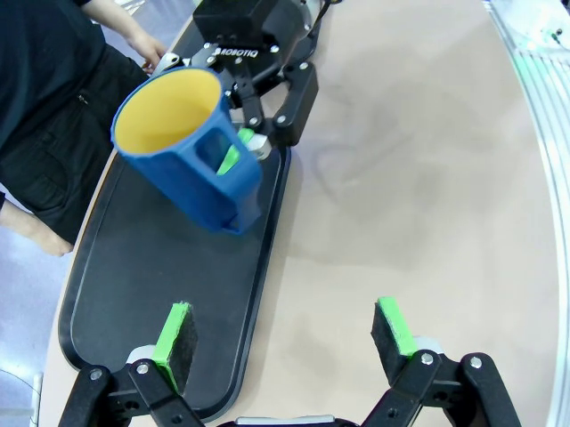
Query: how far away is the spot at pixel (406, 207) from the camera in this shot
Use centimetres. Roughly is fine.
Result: 31 centimetres
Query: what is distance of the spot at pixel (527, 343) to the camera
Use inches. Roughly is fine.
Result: 9 inches
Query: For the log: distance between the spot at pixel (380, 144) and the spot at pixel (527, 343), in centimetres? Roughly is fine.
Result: 26 centimetres
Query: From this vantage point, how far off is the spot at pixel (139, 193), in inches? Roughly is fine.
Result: 16 inches
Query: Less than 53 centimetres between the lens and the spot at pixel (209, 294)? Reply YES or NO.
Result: YES
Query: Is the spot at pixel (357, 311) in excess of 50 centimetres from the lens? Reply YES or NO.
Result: NO
